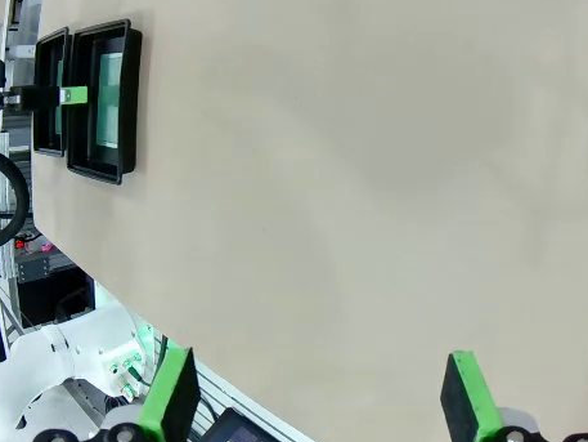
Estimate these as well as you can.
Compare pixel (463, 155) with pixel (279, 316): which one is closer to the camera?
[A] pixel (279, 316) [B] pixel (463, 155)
[B]
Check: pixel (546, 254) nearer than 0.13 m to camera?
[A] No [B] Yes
[A]
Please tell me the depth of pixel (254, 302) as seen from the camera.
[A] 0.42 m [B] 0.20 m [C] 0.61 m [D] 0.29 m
[A]
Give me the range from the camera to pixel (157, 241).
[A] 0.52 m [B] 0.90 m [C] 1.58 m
[A]
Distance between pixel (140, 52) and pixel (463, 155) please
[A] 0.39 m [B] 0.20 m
[A]
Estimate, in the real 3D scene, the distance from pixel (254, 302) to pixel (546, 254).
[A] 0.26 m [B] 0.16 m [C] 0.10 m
[A]
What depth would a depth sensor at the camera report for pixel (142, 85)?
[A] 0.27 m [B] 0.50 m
[B]
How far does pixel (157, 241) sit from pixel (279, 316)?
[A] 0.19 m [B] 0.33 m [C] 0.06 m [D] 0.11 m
[A]
